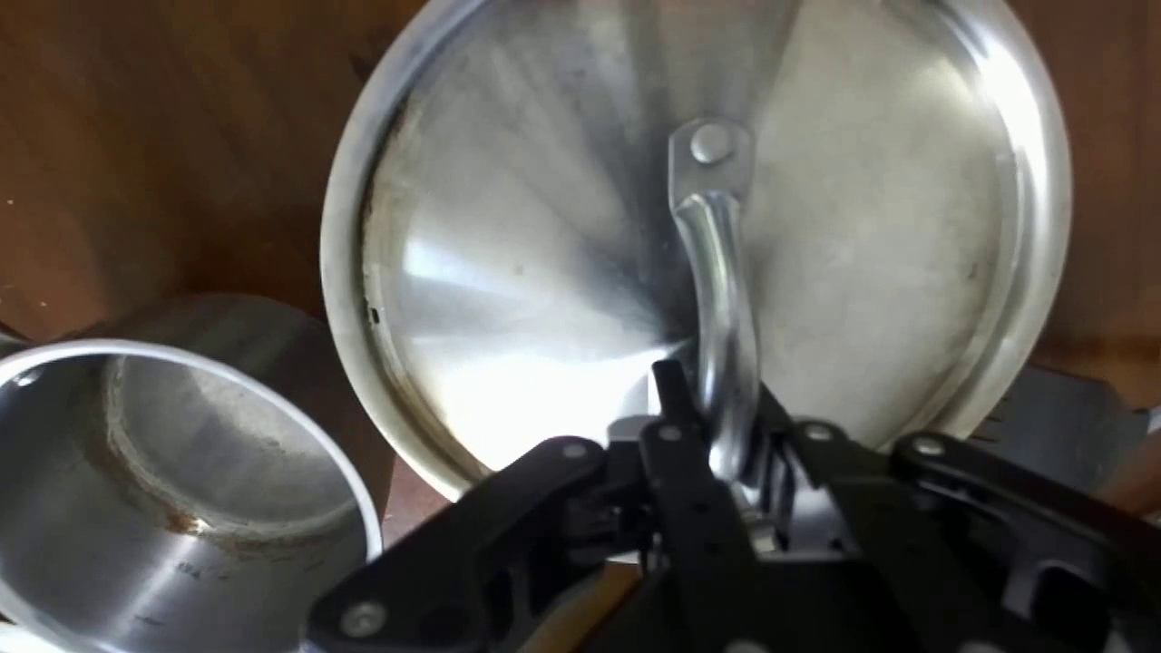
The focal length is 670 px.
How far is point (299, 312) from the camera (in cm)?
28.8
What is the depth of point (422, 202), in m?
0.165
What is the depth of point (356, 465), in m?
0.217
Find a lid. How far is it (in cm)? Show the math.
Pixel: (510, 279)
Endpoints: (322, 248), (1064, 248)
Apparent size = 1064 - 322 = 742 px
Physical size: about 18.8 cm
Depth = focal length * physical size / apparent size = 670 * 18.8 / 742 = 17.0 cm
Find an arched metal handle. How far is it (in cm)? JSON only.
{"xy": [711, 146], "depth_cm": 15.6}
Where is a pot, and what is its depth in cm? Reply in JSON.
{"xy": [191, 515], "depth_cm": 32.7}
